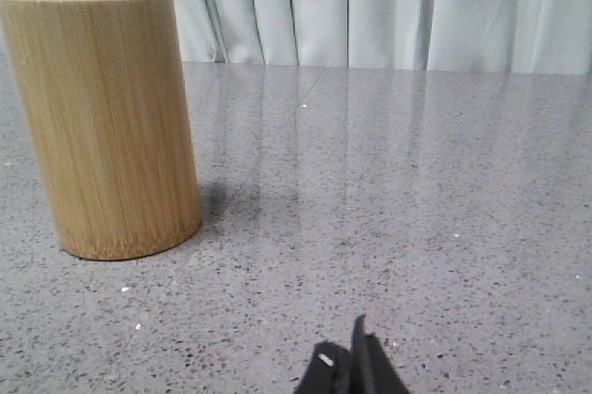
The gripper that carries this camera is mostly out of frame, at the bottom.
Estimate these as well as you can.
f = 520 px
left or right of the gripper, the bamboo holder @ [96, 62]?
left
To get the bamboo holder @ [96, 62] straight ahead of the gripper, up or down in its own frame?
up
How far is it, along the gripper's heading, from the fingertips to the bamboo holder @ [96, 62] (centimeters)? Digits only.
15.3
